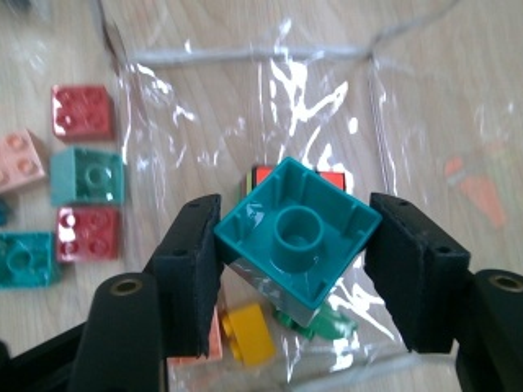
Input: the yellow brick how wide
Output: About 0.024 m
